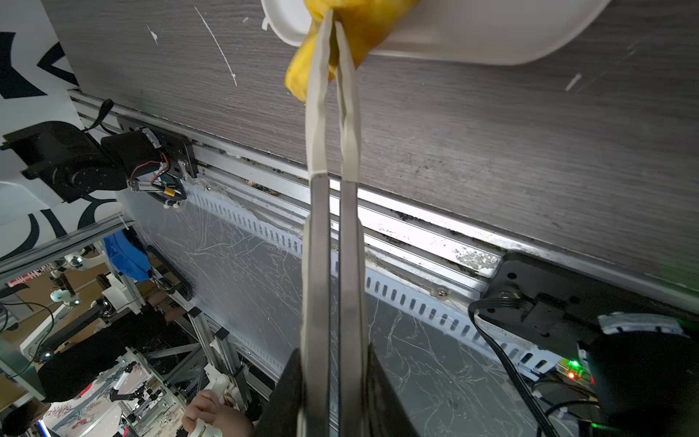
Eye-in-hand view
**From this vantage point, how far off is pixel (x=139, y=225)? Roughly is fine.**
Around 26 in.

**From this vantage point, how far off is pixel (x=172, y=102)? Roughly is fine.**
Around 14 in.

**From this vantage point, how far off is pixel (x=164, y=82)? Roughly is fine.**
Around 13 in.

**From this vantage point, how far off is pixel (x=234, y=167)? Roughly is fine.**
Around 13 in.

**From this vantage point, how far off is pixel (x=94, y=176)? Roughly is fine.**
Around 13 in.

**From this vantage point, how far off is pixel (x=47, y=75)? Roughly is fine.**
Around 19 in.

